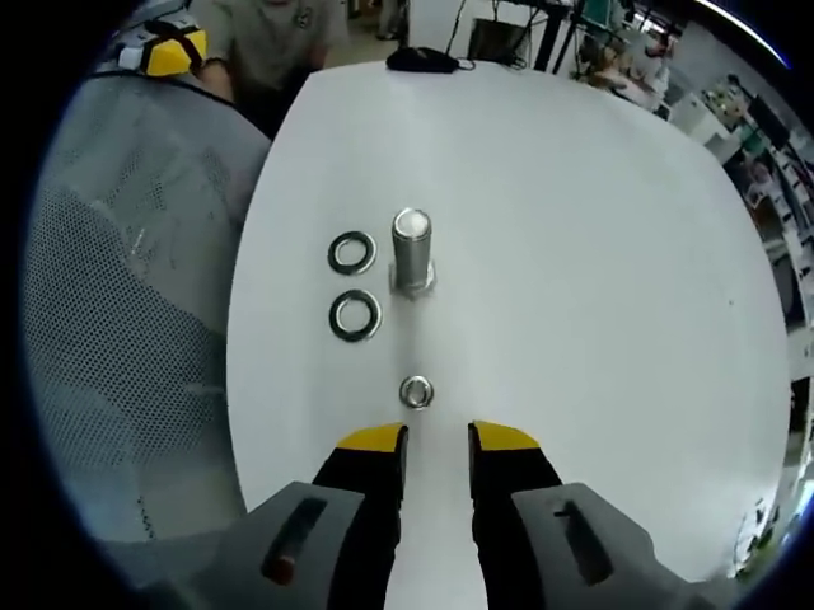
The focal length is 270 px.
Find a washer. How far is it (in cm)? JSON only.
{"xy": [416, 392], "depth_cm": 16.3}
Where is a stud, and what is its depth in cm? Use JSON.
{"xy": [411, 248], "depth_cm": 12.7}
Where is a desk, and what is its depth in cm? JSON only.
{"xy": [611, 254], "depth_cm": 20.2}
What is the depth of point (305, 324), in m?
0.175
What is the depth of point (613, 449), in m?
0.150
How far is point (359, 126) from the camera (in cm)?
24.5
